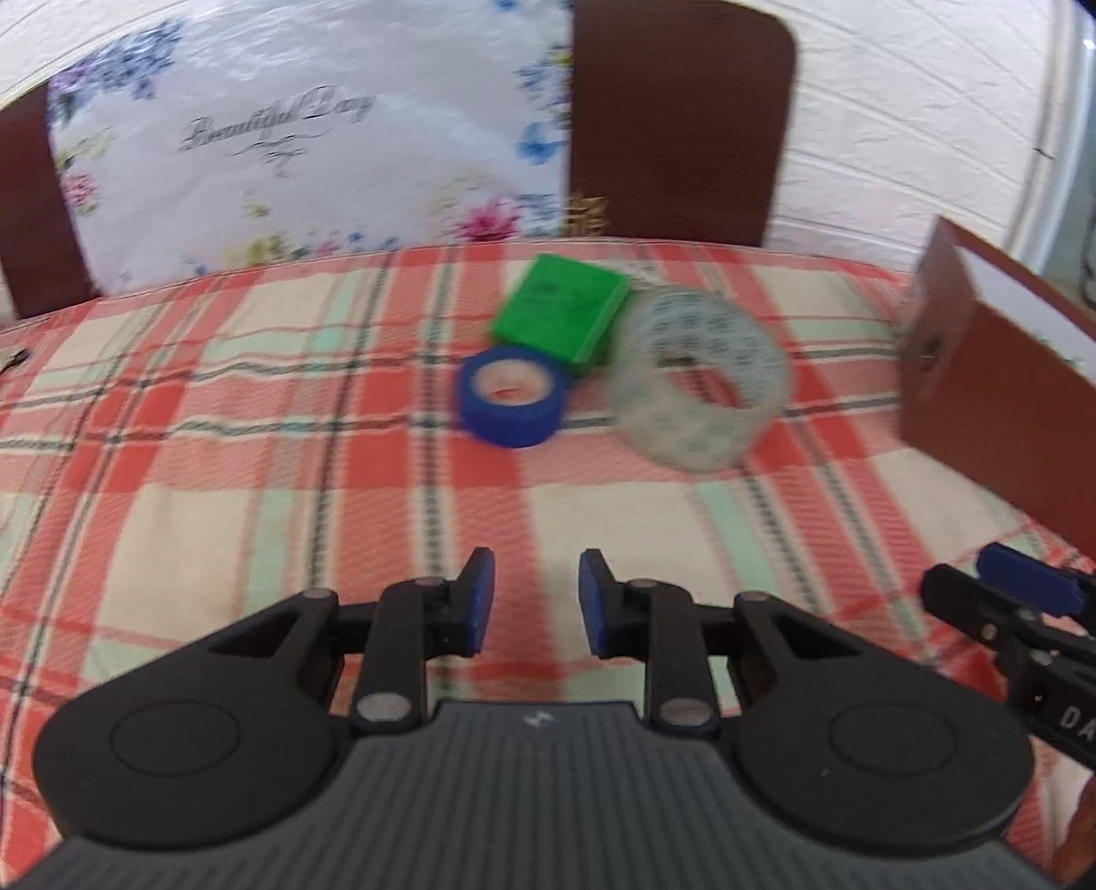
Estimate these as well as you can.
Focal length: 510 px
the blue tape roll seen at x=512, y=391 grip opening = 5.2 cm
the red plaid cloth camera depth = 22.6 cm
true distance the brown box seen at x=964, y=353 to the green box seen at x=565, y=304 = 22.4 cm
